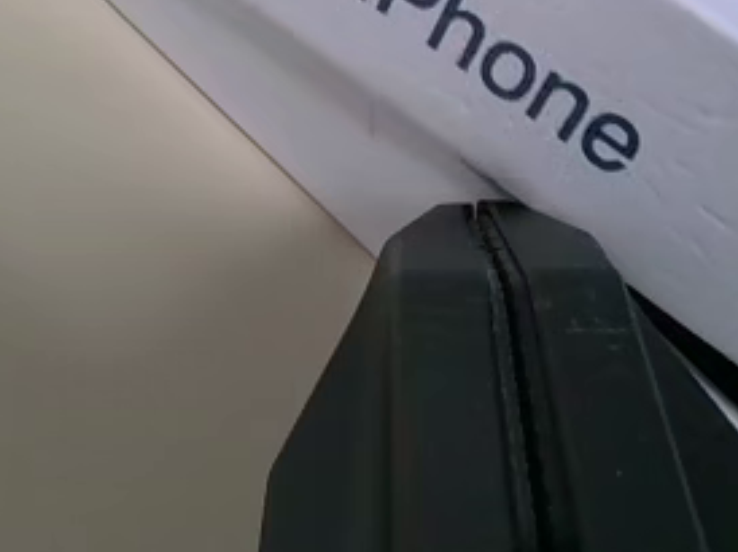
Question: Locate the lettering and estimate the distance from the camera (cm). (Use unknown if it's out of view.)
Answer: (494, 52), 8.6 cm

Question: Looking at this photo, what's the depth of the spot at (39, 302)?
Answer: Approx. 9.7 cm.

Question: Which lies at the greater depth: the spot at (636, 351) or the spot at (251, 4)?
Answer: The spot at (251, 4).

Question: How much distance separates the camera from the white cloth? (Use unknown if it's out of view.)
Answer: unknown

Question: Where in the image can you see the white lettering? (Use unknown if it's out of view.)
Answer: unknown

